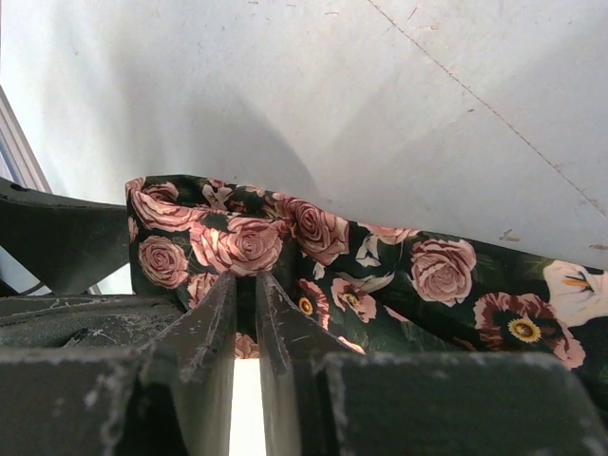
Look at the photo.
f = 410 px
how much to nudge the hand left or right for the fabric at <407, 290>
49 millimetres to the right
